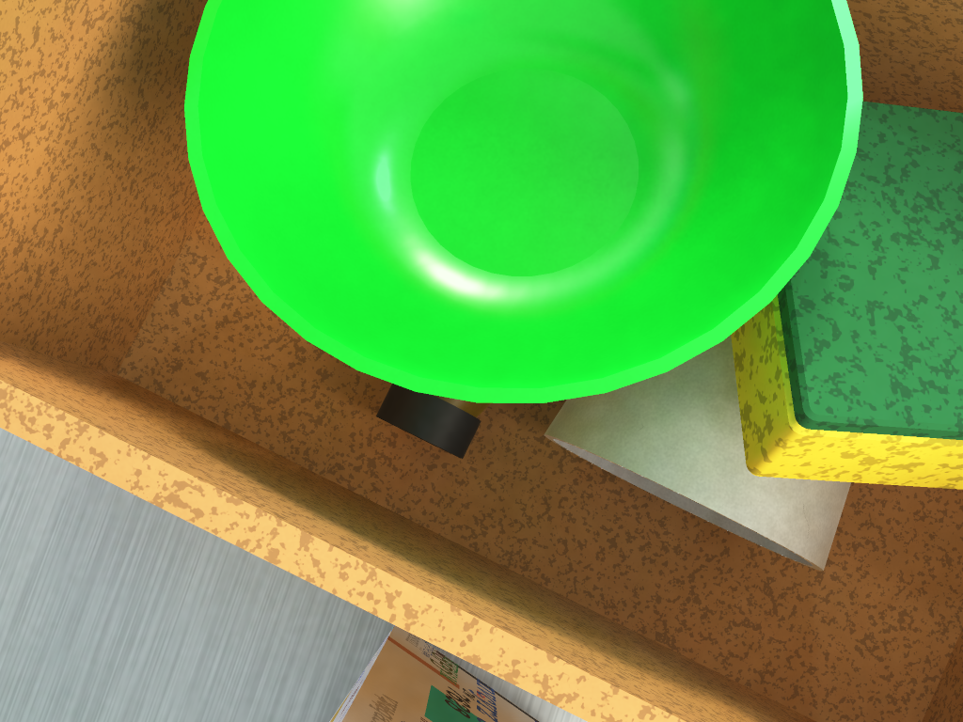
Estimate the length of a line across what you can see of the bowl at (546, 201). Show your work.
True span ~ 12.9 cm
Endpoints: (200, 201), (839, 201)
Apparent span = 839 - 200 = 639 px
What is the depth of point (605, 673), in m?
0.205
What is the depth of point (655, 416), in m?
0.286
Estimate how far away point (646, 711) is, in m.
0.193
